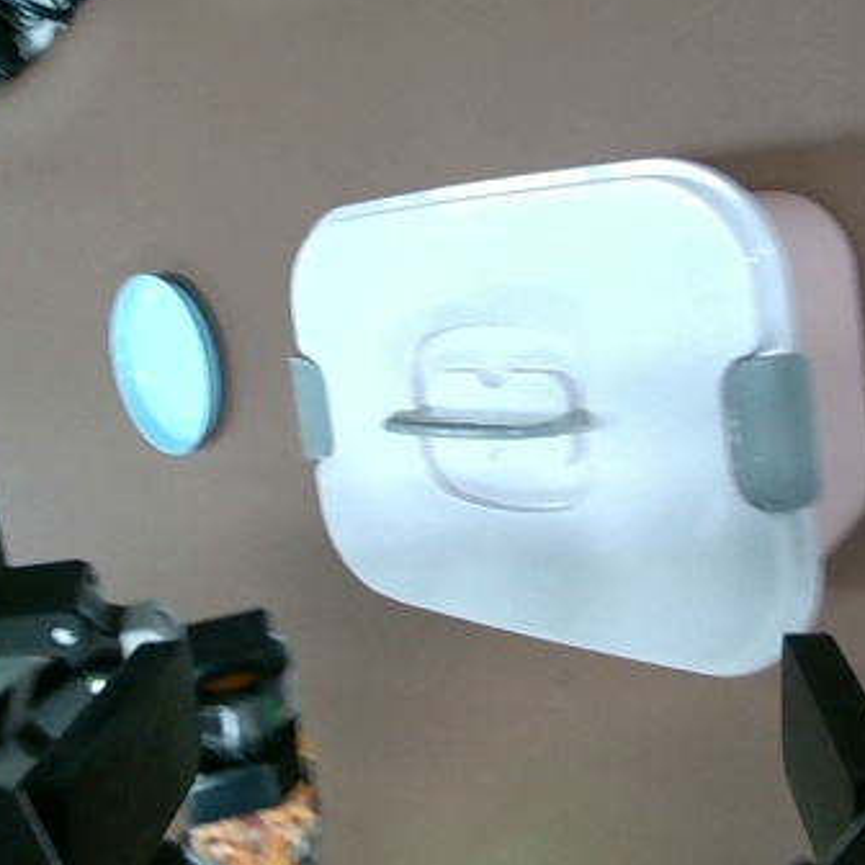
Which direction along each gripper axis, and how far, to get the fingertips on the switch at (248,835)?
Left: 80 mm, down: 118 mm, forward: 120 mm
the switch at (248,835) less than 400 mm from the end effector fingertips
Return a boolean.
True
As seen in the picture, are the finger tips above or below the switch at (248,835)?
Above
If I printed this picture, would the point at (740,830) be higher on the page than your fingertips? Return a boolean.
False
